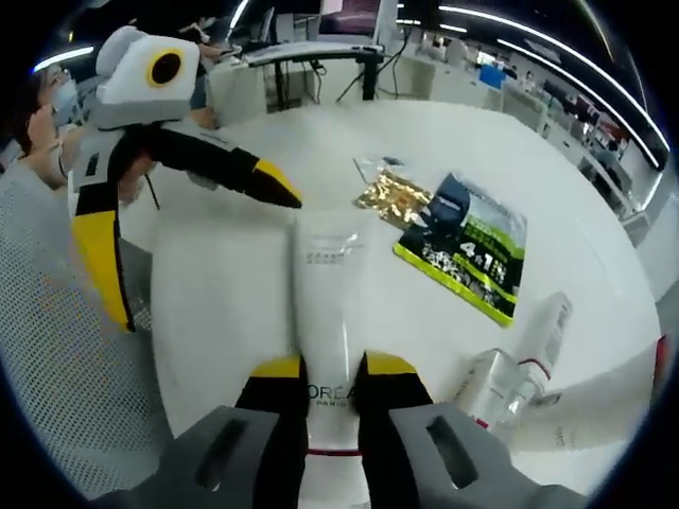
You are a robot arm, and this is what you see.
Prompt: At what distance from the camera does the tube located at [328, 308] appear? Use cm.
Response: Approximately 11.2 cm

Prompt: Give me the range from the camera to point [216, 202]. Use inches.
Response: Approximately 8.2 in

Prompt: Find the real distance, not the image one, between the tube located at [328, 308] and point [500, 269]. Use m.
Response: Approximately 0.159 m

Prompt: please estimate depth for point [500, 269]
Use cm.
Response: Approximately 16.2 cm

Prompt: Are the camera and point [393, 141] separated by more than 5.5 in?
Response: Yes

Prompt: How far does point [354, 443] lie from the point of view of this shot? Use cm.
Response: Approximately 8.5 cm

